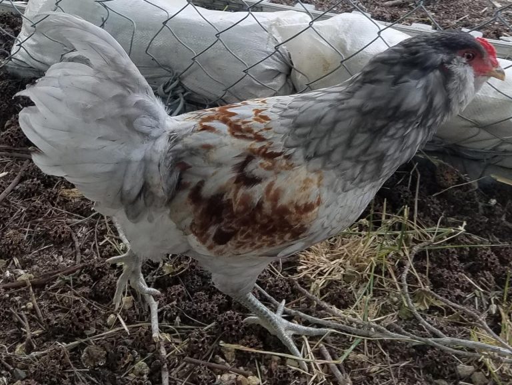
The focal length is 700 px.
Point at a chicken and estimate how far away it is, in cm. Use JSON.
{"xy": [239, 153], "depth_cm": 66.0}
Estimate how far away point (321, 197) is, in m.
0.655
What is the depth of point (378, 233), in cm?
90.5
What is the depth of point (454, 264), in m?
0.869
